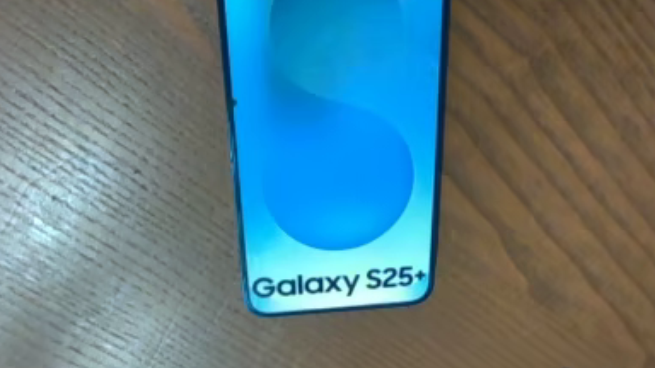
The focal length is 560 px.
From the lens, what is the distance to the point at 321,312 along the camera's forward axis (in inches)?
8.59

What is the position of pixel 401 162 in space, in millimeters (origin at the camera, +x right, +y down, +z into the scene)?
(27, -7, 201)

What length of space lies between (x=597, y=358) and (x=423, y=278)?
107 mm

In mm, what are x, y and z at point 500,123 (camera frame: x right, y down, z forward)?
(65, -23, 211)

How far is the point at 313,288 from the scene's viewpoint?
21.3 centimetres

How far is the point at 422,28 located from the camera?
7.32 inches

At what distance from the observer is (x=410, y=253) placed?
21.3 centimetres

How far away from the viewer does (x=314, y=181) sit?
0.199m

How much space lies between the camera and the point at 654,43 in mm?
210

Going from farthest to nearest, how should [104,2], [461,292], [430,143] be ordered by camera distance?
1. [461,292]
2. [430,143]
3. [104,2]

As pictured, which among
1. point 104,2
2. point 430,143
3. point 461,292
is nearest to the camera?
point 104,2

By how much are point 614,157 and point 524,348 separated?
0.304 feet

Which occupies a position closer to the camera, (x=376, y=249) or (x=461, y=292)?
(x=376, y=249)

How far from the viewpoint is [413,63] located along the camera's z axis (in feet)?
0.622

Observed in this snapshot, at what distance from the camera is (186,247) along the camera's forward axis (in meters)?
0.209

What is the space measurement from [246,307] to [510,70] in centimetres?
13.6

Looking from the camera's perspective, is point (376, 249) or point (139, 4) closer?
point (139, 4)

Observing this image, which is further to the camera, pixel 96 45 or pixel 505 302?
pixel 505 302

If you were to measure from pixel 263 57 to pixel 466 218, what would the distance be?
103 millimetres

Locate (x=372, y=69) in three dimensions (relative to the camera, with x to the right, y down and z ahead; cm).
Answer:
(1.5, -3.8, 18.8)

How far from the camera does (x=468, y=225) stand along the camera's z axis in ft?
0.734

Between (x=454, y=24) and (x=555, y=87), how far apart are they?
0.155 ft

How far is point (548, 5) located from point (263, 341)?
0.168m
